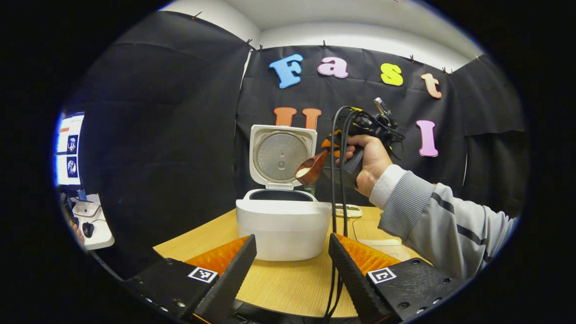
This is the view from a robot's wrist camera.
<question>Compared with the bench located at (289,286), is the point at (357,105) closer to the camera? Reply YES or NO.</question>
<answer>NO.</answer>
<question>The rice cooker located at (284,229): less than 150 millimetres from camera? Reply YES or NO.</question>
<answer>NO.</answer>
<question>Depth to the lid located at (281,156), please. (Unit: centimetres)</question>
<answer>55.7 centimetres.</answer>
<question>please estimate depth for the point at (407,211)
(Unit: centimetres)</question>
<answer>16.0 centimetres.</answer>
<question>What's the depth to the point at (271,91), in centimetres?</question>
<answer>100.6 centimetres.</answer>
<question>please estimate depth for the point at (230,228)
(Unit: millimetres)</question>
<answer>476 millimetres.</answer>
